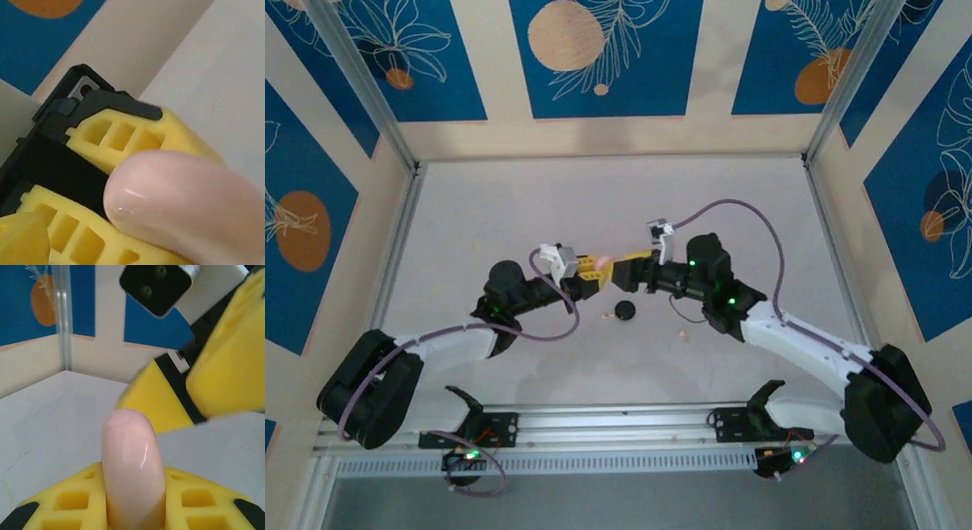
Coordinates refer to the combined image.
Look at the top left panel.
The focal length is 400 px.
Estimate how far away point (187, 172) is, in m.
0.098
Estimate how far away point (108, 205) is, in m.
0.106
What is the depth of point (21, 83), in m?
0.653
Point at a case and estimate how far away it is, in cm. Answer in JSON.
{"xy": [206, 203], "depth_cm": 9.5}
